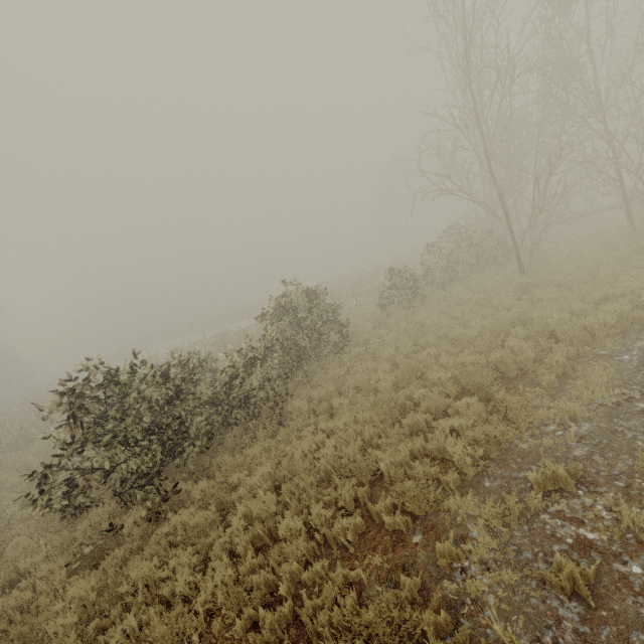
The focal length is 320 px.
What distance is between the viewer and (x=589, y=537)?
3.84 meters

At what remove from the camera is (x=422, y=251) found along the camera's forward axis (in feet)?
113

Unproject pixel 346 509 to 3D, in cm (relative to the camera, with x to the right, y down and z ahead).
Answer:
(43, 325, 558)

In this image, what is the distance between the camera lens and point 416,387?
328 inches

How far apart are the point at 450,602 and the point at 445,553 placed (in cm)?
49

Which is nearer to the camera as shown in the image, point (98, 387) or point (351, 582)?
point (351, 582)

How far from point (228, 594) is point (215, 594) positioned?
11.3 inches

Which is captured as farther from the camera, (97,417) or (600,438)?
(97,417)

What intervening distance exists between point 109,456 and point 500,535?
667cm

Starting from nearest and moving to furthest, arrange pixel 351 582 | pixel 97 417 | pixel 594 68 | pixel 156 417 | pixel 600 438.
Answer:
pixel 351 582 → pixel 600 438 → pixel 97 417 → pixel 156 417 → pixel 594 68

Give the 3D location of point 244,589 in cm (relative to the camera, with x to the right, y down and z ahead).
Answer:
(-117, 400, 482)

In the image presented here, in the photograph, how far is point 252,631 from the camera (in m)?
4.20

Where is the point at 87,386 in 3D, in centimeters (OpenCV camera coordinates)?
(-469, 129, 642)

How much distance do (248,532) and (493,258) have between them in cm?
1767

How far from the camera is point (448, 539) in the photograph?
4.43 m

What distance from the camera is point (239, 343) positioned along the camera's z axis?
22016mm

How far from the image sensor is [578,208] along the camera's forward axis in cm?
2517

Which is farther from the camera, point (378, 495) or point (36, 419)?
point (36, 419)

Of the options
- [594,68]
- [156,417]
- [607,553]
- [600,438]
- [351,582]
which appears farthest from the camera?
[594,68]

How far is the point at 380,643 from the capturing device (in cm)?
335

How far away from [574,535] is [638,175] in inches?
590

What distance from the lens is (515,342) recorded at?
7.91 metres
